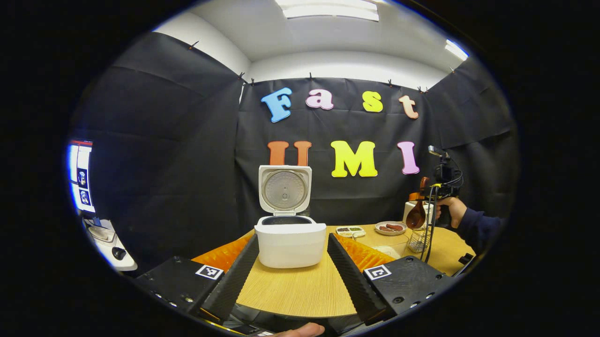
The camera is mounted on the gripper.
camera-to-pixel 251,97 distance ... 1.12 metres
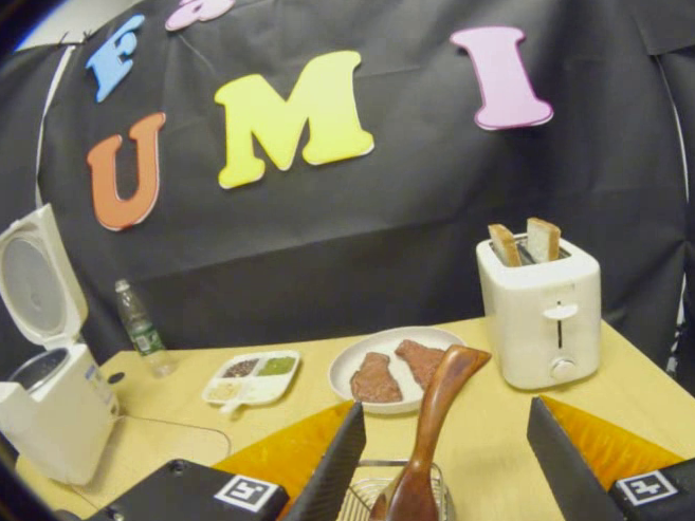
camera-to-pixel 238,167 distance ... 0.72 metres
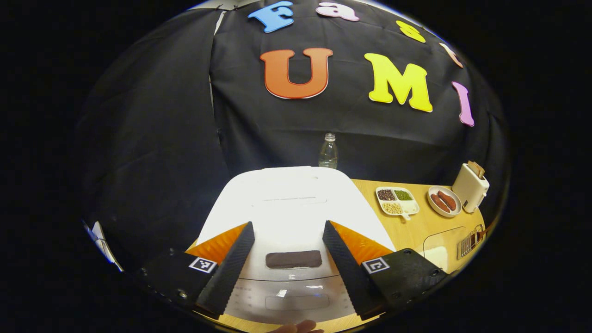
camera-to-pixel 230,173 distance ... 0.76 metres
